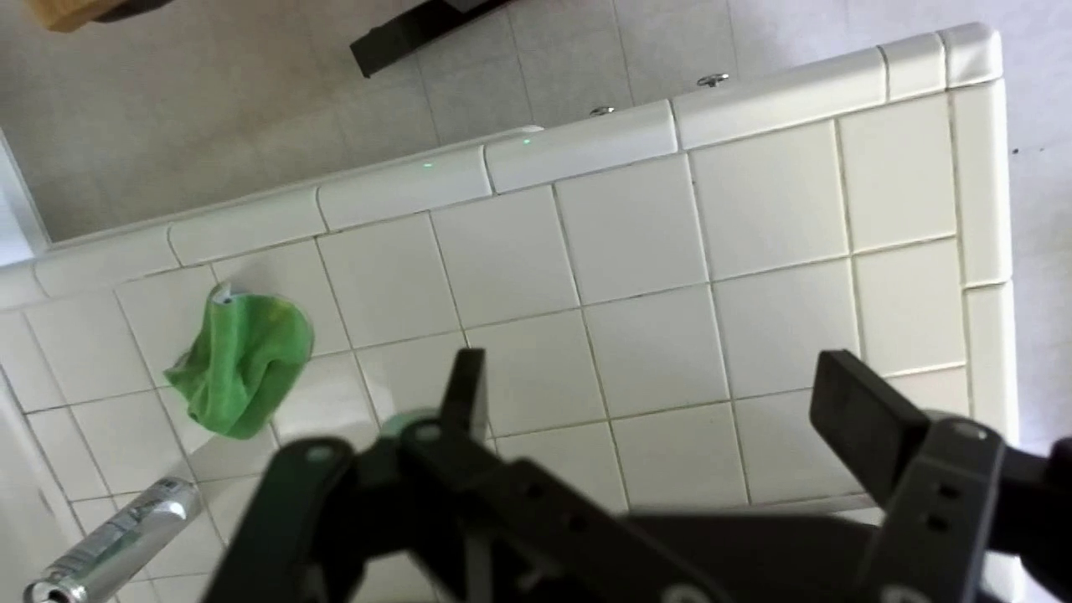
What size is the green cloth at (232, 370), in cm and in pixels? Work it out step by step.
Physical span ≈ 14.0 cm
Edge pixels: (202, 425), (275, 297)
Span in pixels = √((275 - 202)² + (425 - 297)²) = 147 px
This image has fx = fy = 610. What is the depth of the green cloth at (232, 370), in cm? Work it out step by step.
Distance from the camera = focal length · physical span / span in pixels = 610 · 14.0 / 147 = 58.1 cm
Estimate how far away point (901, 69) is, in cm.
45.4
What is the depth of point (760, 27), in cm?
131.7
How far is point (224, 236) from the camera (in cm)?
57.2
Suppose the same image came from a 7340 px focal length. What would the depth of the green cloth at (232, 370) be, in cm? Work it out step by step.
Distance from the camera = focal length · physical span / span in pixels = 7340 · 14.0 / 147 = 699.0 cm
